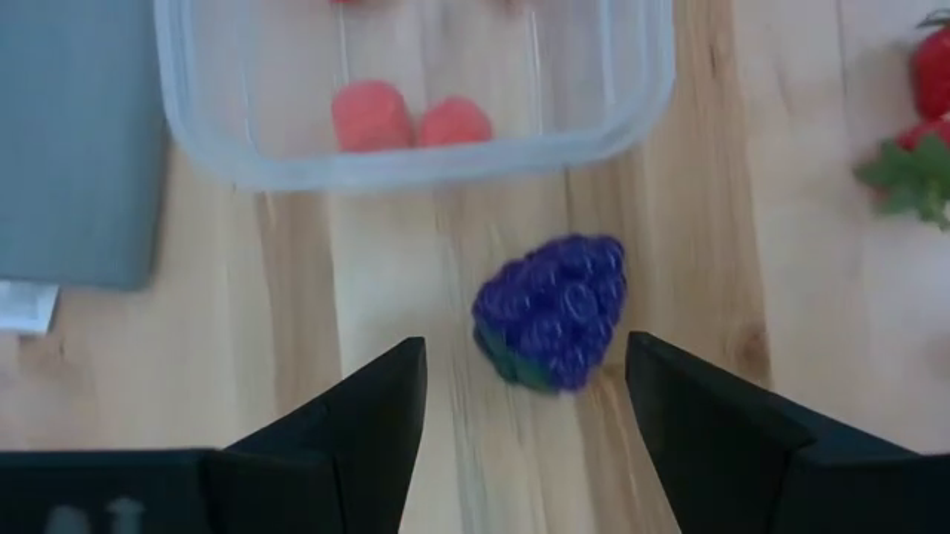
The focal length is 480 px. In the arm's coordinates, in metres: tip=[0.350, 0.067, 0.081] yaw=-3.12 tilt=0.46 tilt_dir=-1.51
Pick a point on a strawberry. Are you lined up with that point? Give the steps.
Strawberry: at (906, 177)
Where the gripper would land: (515, 347)
Gap right in the image ≈ 0.149 m
Gap up in the image ≈ 0.062 m
Image right, in the arm's axes = (cos(yaw), sin(yaw)) = (cos(-3.12), sin(-3.12)) = (-1.000, -0.022)
Image up, in the arm's axes = (-sin(yaw), cos(yaw)) = (0.022, -1.000)
Move = gap right * image right + gap up * image up = 0.149 * (-1.000, -0.022) + 0.062 * (0.022, -1.000) = (-0.148, -0.065) m
Goal = tip + move = (0.350, 0.067) + (-0.148, -0.065) = (0.202, 0.002) m
Length of the move = sqrt((-0.148)^2 + (-0.065)^2) = 0.162 m
Lined up (within 0.02 m)? 0.162 >= 0.02, so no
